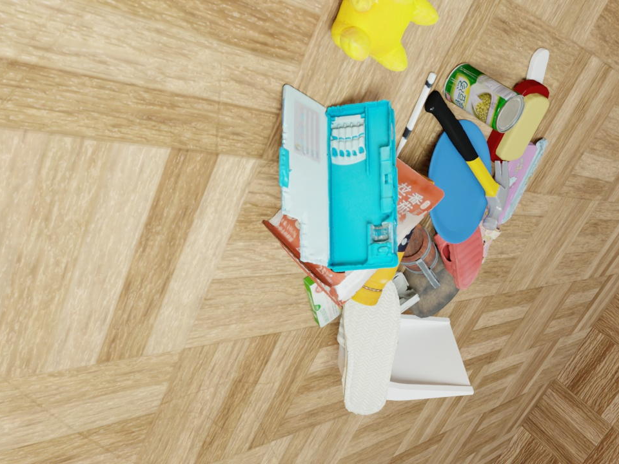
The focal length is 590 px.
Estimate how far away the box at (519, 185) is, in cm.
131.1
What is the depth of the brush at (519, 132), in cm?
114.4
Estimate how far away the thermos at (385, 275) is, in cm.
99.0
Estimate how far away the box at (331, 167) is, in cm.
77.1
